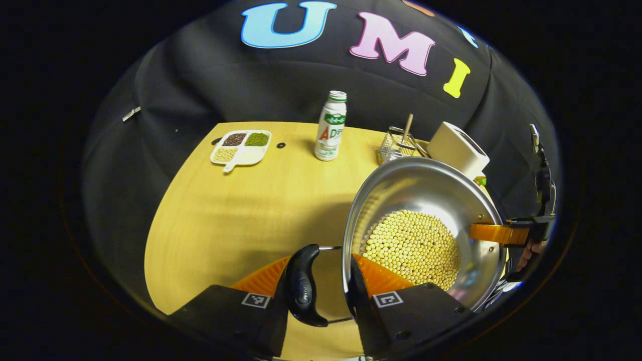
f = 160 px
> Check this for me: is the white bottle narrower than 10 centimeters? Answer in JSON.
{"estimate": true}
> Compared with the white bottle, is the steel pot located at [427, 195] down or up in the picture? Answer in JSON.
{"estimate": "down"}
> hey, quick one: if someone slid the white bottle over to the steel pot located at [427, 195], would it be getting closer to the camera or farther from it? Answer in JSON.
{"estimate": "closer"}
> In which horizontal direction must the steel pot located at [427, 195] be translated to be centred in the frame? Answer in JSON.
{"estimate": "left"}
